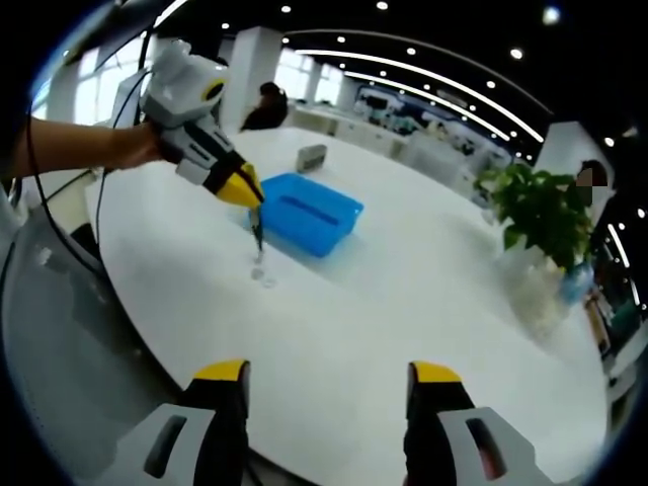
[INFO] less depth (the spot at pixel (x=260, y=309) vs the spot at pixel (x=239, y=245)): spot at pixel (x=260, y=309)
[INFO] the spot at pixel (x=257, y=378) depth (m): 0.171
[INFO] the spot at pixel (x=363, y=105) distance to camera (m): 4.199
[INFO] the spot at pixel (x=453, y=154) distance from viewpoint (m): 1.214
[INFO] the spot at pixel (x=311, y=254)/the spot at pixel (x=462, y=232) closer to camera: spot at pixel (x=311, y=254)
